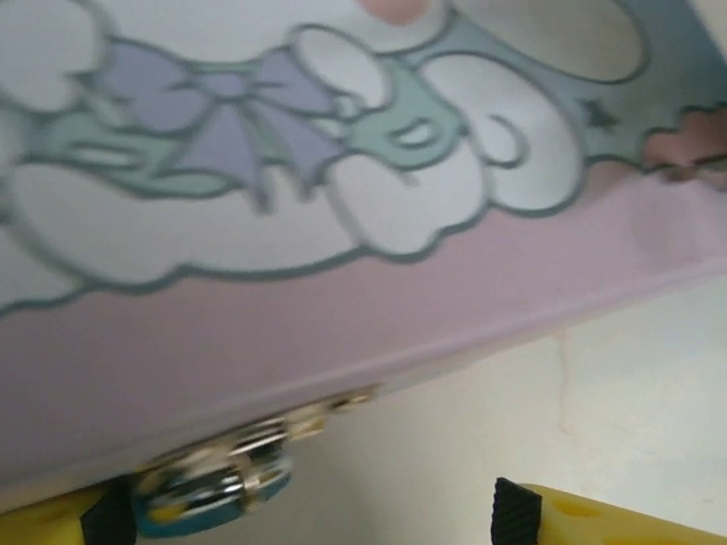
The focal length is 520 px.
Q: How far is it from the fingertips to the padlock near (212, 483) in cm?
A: roughly 1.9 cm
